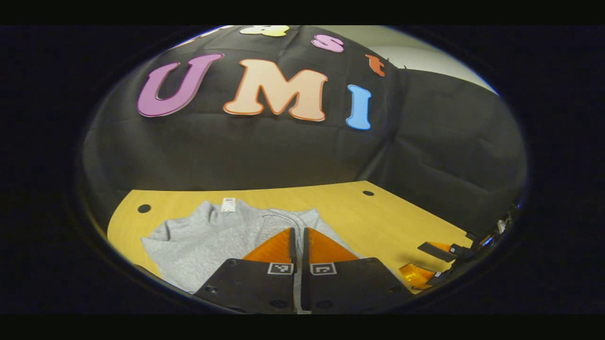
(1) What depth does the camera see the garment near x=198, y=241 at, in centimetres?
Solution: 24.7
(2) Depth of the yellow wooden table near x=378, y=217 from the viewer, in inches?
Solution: 20.1
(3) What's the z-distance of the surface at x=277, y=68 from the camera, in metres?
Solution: 0.418
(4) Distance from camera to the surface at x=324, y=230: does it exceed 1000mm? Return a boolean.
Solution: False
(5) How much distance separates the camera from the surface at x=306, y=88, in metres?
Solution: 0.490
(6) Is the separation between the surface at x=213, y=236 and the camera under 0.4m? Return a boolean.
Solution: True
